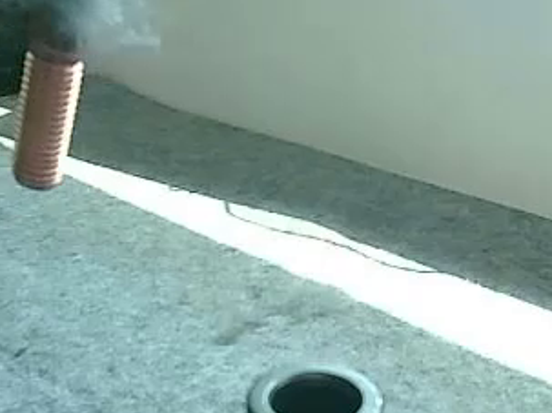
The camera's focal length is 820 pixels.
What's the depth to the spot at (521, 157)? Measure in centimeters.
51.2 cm.
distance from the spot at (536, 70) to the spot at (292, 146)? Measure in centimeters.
20.6 cm.
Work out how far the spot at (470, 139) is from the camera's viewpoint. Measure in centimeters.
53.4 cm.
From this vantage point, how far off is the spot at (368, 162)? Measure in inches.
23.5 in.
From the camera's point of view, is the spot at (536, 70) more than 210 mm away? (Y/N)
Y.
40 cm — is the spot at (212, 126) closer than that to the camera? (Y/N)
N.
